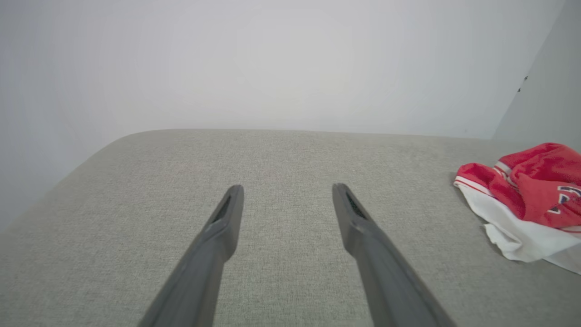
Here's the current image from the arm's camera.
distance between the point at x=79, y=215 and the garment located at x=531, y=200 (centimeters)	51.3
z offset the point at x=371, y=130 from the point at x=69, y=229 (centimeters)	39.5
less depth (the point at x=391, y=78 vs the garment located at x=531, y=200)	garment located at x=531, y=200
